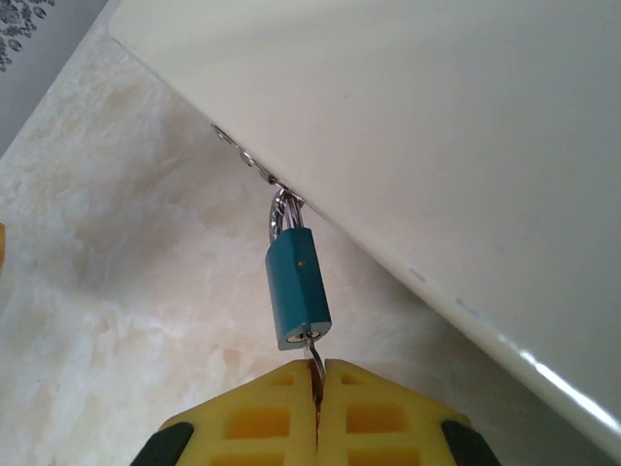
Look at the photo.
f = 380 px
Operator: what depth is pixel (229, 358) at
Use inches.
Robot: ~6.1 in
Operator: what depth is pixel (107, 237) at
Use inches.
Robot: ~9.7 in
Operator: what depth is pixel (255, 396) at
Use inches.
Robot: ~2.9 in
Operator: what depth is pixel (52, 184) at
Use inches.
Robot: ~13.1 in
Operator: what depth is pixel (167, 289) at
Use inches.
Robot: ~7.6 in
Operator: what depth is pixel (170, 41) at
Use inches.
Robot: ~4.7 in
